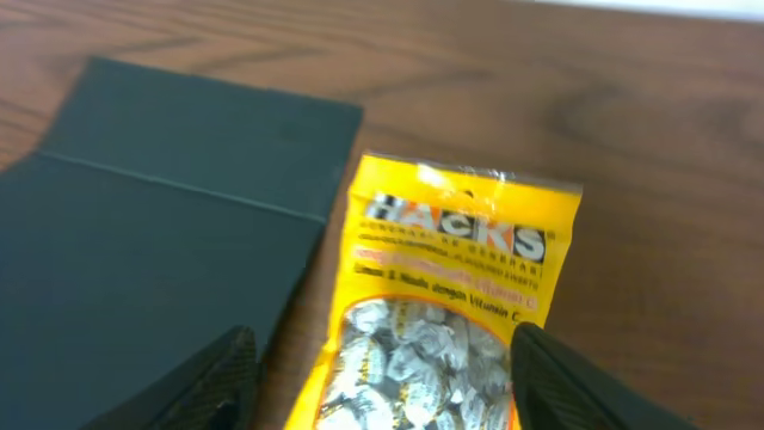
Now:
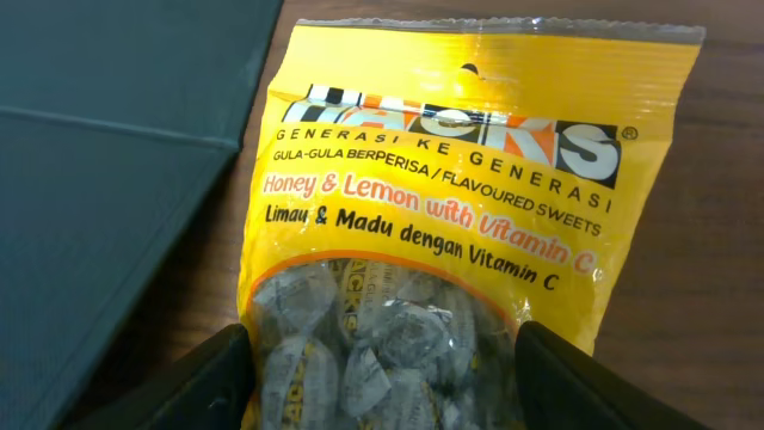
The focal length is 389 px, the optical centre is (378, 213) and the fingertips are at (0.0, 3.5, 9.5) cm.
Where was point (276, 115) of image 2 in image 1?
[357, 210]
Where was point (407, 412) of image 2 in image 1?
[427, 380]
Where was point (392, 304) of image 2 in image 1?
[422, 323]
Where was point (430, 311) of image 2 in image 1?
[443, 328]
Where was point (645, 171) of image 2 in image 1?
[558, 257]
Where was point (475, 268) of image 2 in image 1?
[473, 307]
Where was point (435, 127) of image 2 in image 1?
[449, 227]
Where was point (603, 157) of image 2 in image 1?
[536, 248]
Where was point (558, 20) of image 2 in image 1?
[514, 176]
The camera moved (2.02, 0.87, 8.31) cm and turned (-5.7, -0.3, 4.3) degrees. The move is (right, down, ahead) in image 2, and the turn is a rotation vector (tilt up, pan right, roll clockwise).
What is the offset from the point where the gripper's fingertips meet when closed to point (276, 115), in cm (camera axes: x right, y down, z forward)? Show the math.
In image 1: (357, 210)
Lens distortion: small
Without the rotation = (357, 210) rotated by (5.7, 0.3, -4.3) degrees = (357, 173)
Disparity in x = 357 − 276 = 81 px
Pixels from centre = 357 − 378 = -21 px
Depth = (focal length × move right − pixels from centre × move ahead) / disparity = (389 × 2.02 − (-21) × 8.31) / 81 = (785.78 − (-174.51)) / 81 = 960.29 / 81 = 11.9 cm
Right of the camera = (x − centre x) × depth / focal length = (276 − 378) × 11.9 / 389 = -3.1 cm
Down from the camera = (y − centre y) × depth / focal length = (115 − 213) × 11.9 / 389 = -3.0 cm
Offset = (right, down, depth) − fingertips = (-3.1, -3.0, 11.9) − (0.0, 3.5, 9.5) = (-3.1, -6.5, 2.4) cm
Between the fingers? no
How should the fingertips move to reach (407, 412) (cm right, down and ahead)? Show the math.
In image 1: (427, 380)
Lens distortion: small
Without the rotation = (427, 380) rotated by (5.7, 0.3, -4.3) degrees = (438, 332)
Disparity in y = 332 − 412 = -80 px
Pixels from centre = 332 − 213 = 119 px
Depth = (focal length × move down − pixels from centre × move ahead) / disparity = (389 × 0.87 − 119 × 8.31) / (-80) = (338.43 − 988.89) / (-80) = -650.46 / (-80) = 8.1 cm
Right of the camera = (x − centre x) × depth / focal length = (407 − 378) × 8.1 / 389 = 0.6 cm
Down from the camera = (y − centre y) × depth / focal length = (412 − 213) × 8.1 / 389 = 4.1 cm
Offset = (right, down, depth) − fingertips = (0.6, 4.1, 8.1) − (0.0, 3.5, 9.5) = (0.6, 0.6, -1.4) cm
Between the fingers? yes
